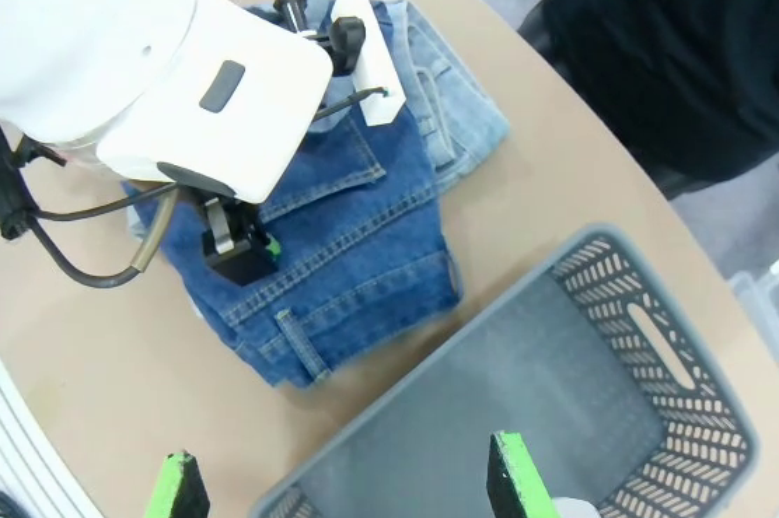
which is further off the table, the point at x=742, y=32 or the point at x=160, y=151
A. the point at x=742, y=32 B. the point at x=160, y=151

B

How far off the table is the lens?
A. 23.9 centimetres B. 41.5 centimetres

B

